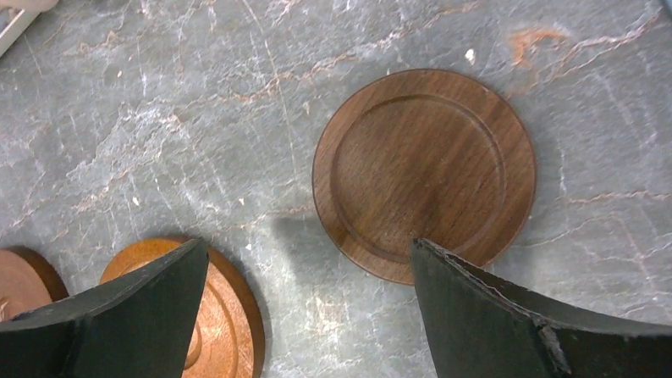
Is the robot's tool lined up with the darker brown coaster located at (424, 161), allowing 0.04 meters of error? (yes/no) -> no
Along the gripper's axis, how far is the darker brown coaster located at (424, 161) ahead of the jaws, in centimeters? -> 2.7 centimeters from the fingertips.
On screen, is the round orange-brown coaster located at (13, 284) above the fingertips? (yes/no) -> No.
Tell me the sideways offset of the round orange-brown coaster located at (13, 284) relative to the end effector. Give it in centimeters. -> From here, 20.4 centimeters to the left.
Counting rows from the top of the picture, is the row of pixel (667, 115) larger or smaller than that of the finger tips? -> The row number is smaller for pixel (667, 115).
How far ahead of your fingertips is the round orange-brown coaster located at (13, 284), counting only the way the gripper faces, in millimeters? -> 34 millimeters forward.
